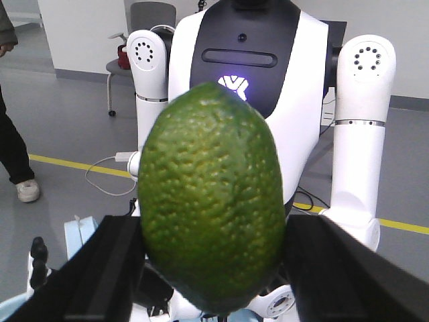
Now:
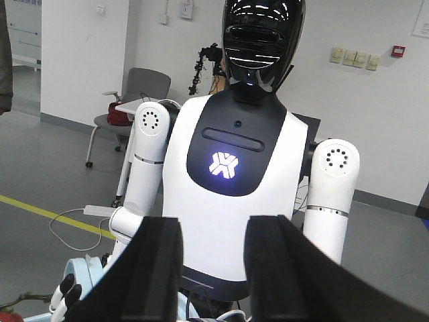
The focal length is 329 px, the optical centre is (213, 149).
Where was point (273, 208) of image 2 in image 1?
[295, 130]
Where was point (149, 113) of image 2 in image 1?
[140, 44]
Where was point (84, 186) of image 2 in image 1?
[111, 135]
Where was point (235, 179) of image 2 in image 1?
[247, 104]
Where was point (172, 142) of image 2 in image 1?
[171, 73]
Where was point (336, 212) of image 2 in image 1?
[370, 123]
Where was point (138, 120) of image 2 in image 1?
[131, 55]
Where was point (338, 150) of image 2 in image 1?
[368, 49]
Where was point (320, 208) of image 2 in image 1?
[350, 122]
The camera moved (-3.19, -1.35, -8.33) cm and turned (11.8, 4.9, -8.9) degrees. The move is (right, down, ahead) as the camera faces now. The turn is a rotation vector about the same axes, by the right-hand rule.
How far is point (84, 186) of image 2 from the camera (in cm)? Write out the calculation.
Match in image 1: (111, 135)
Lens distortion: small
With the camera's turn undone = (111, 135) rotated by (-11.8, -4.9, 8.9) degrees = (77, 185)
Parallax in x = 77 - 84 = -7 px, too small to triangulate
Depth ~ 277.1 cm
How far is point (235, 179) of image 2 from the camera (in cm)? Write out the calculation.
Match in image 1: (247, 104)
Lens distortion: small
With the camera's turn undone = (247, 104) rotated by (-11.8, -4.9, 8.9) degrees = (220, 175)
Parallax in x = 220 - 235 = -15 px
Pixels from centre = 220 - 213 = 7 px
Depth = (focal length * move right - pixels from centre * move ahead) / parallax = (329 * (-3.19) - 7 * (-8.33)) / (-15) = (-1049.51 - (-58.31)) / (-15) = -991.2 / (-15) = 66.1 cm
